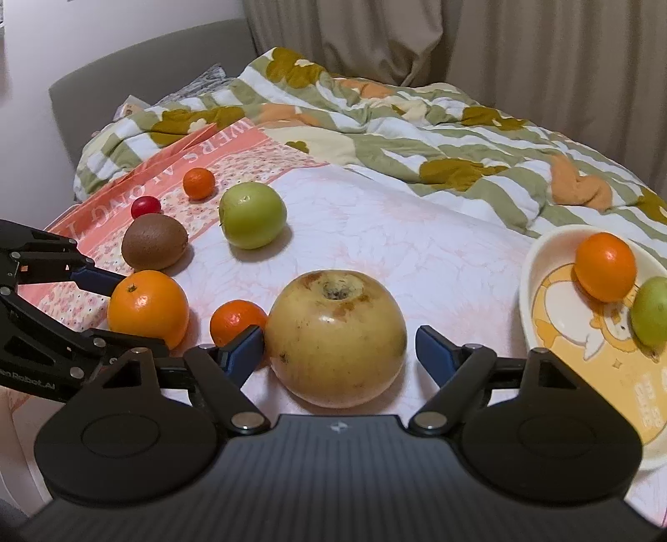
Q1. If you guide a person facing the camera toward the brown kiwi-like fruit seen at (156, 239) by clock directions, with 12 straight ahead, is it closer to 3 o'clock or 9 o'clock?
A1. 3 o'clock.

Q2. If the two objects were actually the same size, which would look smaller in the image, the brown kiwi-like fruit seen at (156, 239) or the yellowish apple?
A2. The brown kiwi-like fruit.

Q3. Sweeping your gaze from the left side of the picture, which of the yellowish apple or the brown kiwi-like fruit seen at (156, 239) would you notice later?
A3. The yellowish apple.

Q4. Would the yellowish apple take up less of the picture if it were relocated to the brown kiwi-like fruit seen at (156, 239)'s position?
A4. Yes.

